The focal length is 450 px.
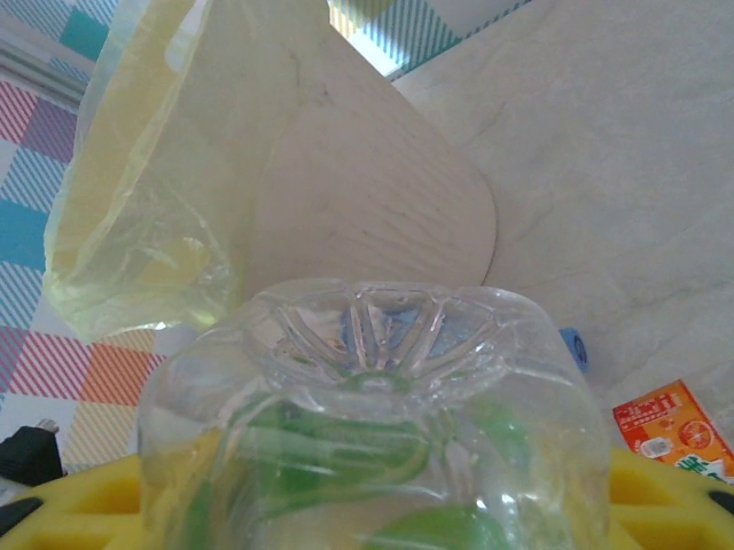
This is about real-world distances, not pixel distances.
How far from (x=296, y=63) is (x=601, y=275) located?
26.4 centimetres

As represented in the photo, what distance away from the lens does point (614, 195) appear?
0.35m

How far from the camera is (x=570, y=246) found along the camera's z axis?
363 millimetres

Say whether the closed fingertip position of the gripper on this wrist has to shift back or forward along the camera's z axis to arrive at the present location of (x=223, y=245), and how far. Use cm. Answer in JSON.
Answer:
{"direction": "forward", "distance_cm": 14.0}

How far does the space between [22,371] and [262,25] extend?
0.63 meters

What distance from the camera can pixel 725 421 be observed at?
0.865ft

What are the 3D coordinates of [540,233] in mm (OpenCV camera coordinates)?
(154, -37, 387)

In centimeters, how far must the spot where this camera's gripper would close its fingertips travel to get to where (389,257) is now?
23.6

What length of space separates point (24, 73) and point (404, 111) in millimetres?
657

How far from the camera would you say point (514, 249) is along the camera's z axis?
399 millimetres

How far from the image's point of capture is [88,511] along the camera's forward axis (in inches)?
2.39

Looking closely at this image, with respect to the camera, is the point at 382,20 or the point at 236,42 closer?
the point at 236,42

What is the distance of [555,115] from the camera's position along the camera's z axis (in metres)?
0.41

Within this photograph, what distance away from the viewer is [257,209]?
241 millimetres

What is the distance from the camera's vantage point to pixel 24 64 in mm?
663

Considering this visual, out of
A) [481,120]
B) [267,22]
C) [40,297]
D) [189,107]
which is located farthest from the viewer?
[40,297]

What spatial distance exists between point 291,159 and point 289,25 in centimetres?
7.1

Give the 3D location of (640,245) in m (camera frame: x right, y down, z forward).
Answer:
(0.203, -0.023, 0.326)

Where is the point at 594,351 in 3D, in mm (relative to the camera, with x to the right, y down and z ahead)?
(170, 54, 327)

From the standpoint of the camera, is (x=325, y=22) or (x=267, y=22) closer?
(x=267, y=22)

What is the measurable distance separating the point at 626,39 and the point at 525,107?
0.10 meters

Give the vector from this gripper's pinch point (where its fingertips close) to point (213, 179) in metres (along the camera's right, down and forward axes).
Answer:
(-0.073, -0.082, 0.125)

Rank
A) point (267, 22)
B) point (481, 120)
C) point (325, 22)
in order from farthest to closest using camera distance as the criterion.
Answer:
point (481, 120)
point (325, 22)
point (267, 22)

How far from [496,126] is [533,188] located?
3.65 inches

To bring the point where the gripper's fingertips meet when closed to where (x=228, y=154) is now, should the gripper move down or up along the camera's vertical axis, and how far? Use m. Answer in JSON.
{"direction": "up", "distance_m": 0.095}

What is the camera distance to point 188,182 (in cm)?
21.1

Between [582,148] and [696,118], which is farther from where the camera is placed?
[582,148]
